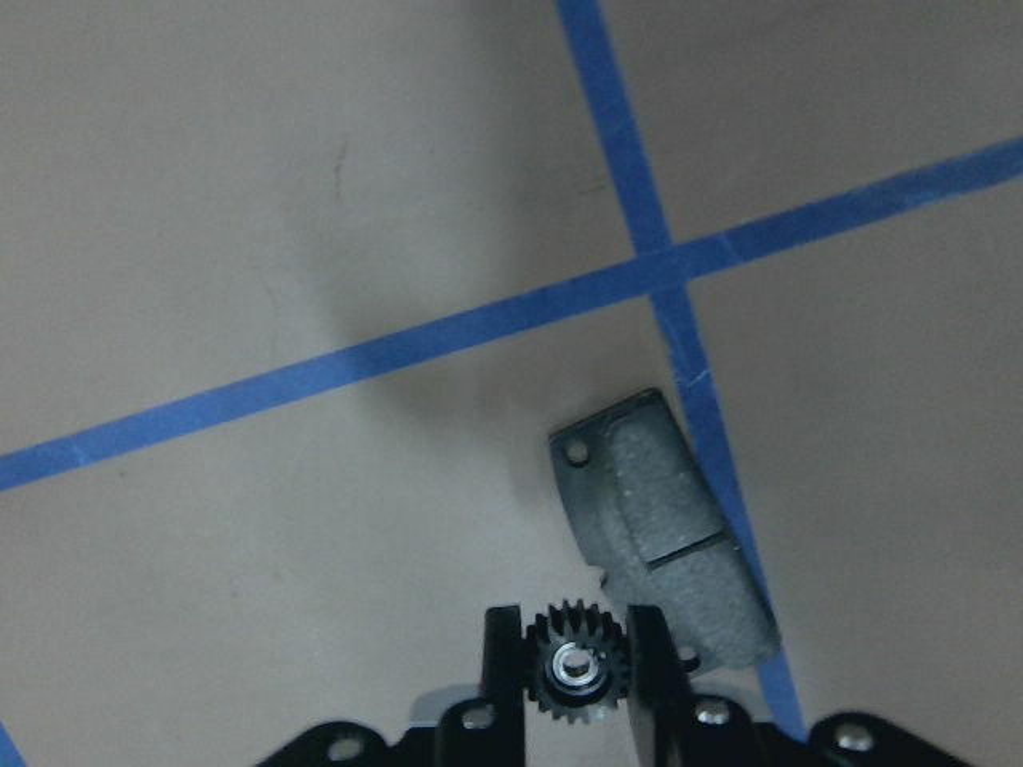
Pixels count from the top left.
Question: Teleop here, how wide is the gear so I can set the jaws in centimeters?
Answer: 1.8

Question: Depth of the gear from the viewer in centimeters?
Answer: 14.3

